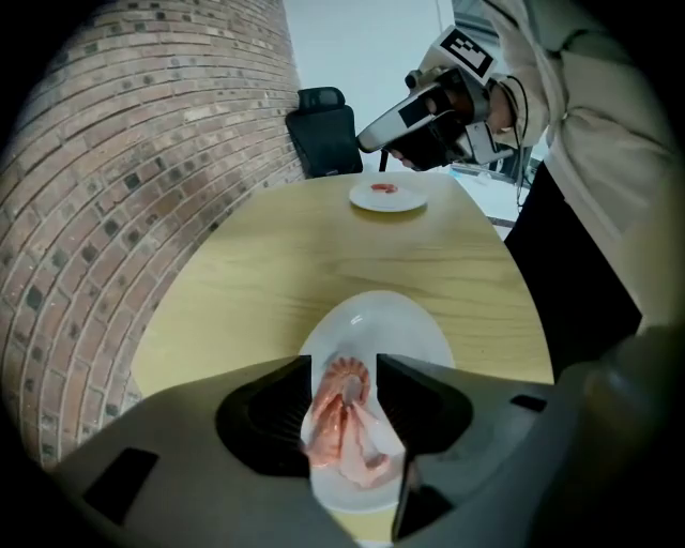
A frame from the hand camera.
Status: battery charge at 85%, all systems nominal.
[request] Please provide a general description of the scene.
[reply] A light wooden table stands beside a brick wall, with two white plates holding pinkish items on it. A person in a light-coloured top stands on the right, holding a device that bears a black-and-white square marker. The dark jaws of a gripper extend over the nearer plate.
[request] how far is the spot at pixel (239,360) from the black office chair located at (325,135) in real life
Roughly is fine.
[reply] About 51 inches.
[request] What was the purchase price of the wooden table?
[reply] The photo cannot show that.
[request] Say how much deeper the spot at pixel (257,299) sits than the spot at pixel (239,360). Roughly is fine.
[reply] Around 2 inches deeper.
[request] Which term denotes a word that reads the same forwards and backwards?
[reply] A palindrome.
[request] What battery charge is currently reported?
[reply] 85%
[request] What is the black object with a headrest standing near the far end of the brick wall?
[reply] It is an office chair.
